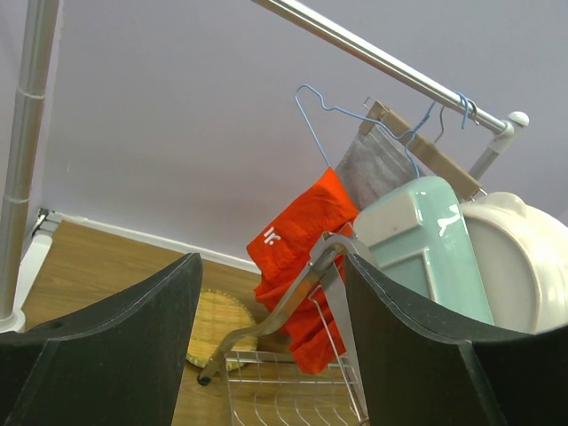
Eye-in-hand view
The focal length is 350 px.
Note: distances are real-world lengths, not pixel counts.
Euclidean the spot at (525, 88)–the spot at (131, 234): 89.5 centimetres
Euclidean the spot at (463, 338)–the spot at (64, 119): 74.6 centimetres
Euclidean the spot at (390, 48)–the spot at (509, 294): 51.1 centimetres
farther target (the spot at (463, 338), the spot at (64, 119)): the spot at (64, 119)
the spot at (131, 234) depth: 77.8 centimetres
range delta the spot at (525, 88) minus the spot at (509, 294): 43.3 centimetres
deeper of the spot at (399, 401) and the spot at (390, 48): the spot at (390, 48)
